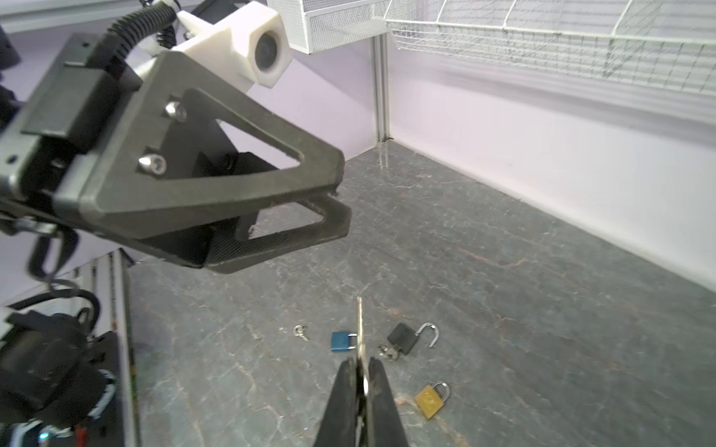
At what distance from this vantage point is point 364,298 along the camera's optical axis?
17.65 inches

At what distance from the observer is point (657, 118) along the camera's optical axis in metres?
0.399

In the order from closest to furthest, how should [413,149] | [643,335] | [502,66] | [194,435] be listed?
[194,435] < [643,335] < [502,66] < [413,149]

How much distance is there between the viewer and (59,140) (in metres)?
0.092

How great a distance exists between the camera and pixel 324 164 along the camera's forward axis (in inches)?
4.26

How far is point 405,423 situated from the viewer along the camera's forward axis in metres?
0.324

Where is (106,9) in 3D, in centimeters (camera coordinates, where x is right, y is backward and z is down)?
(-37.8, -41.3, -30.1)

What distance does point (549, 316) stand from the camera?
394mm

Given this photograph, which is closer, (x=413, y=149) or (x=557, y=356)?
(x=557, y=356)

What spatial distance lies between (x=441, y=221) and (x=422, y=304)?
189mm

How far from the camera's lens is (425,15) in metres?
0.586

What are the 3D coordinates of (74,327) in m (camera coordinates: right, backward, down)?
(-0.329, -0.326, 0.113)

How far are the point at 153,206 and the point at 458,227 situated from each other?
0.520 metres

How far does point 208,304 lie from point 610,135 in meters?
0.713

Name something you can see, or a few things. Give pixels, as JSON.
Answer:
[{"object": "thin key", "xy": [360, 319]}]

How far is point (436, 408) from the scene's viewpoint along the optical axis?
32.3 centimetres

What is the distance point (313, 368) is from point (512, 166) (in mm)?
537

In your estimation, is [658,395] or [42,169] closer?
[42,169]
